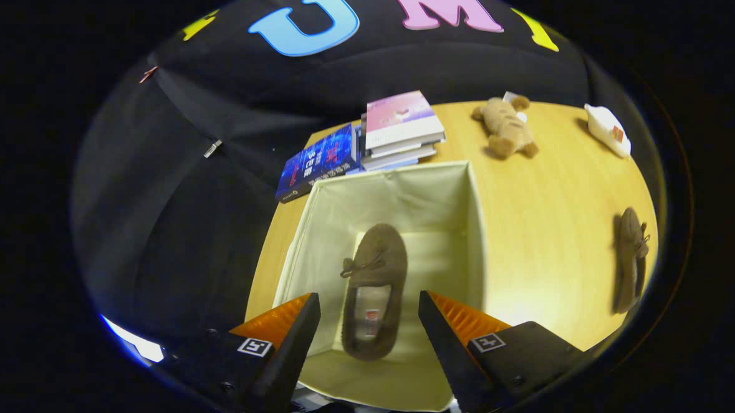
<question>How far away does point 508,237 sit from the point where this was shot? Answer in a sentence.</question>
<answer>From where the picture was taken, point 508,237 is about 10.9 inches away.</answer>
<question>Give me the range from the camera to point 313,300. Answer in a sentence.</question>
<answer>Seen from the camera, point 313,300 lies at a depth of 5.1 inches.</answer>
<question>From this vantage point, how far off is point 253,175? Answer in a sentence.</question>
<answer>As far as I can tell, point 253,175 is 32.9 inches from the camera.</answer>
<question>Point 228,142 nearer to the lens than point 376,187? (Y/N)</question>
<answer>N</answer>
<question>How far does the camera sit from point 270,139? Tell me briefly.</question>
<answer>The picture puts point 270,139 at a depth of 30.9 inches.</answer>
